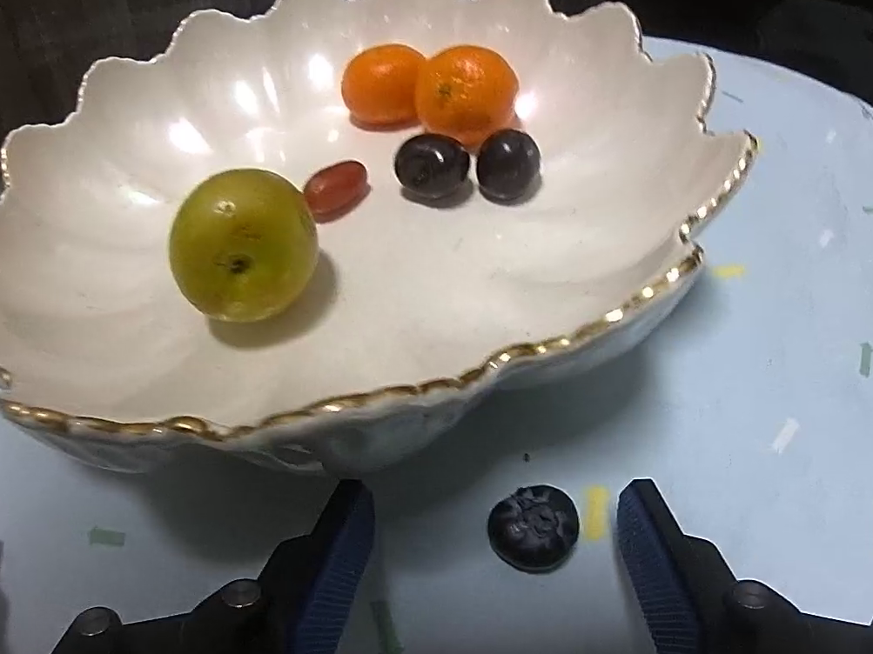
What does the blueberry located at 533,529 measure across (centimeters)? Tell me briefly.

Edge to edge, the blueberry located at 533,529 spans 2.2 cm.

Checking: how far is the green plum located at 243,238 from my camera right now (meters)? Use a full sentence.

From the lens, the green plum located at 243,238 is about 0.137 m away.

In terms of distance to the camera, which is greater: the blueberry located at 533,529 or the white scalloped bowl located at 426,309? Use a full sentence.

Comparing the blueberry located at 533,529 with the white scalloped bowl located at 426,309, the object at greater depth is the white scalloped bowl.

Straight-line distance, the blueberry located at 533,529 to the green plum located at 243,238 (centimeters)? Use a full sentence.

As the crow flies, the blueberry located at 533,529 to the green plum located at 243,238 is 10.9 cm.

